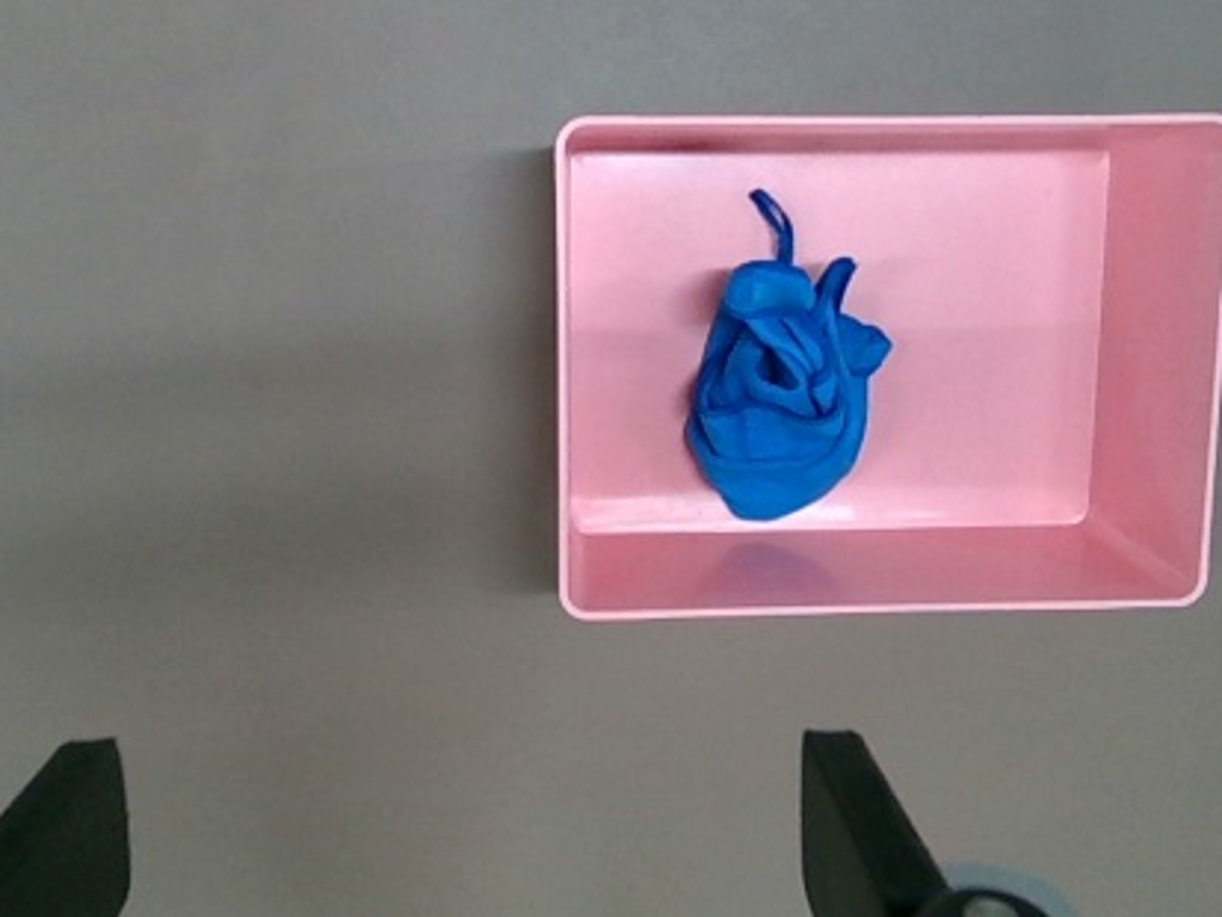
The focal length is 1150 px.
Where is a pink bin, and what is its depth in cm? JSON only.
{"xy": [1042, 258], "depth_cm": 63.7}
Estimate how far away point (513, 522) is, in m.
0.653
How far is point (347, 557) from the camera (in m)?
0.655
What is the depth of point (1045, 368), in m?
0.647
